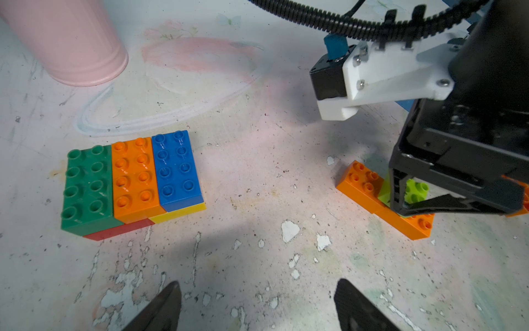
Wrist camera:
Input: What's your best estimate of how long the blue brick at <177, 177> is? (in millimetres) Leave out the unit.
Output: 66
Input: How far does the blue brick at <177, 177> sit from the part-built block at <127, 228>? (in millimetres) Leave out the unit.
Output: 61
